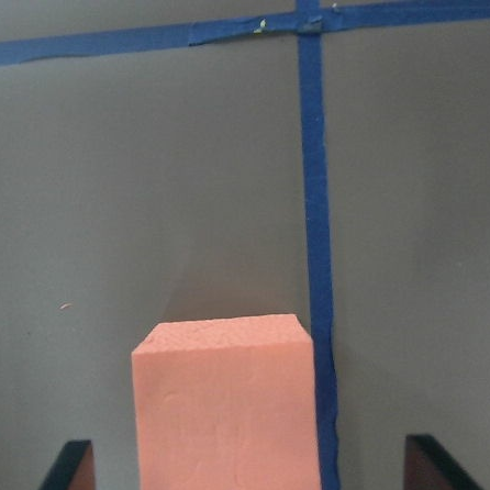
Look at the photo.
- find the forward offset of the orange block from the fingertips along the gripper's pointing direction
- 0.6 centimeters in the pointing direction.
- In the wrist-mounted camera's frame, is an up or a down shift needed to point at the orange block?
- Go up to aim at the orange block.
- Sideways distance, fingertips to the orange block?
- Roughly 0.6 centimeters to the left.
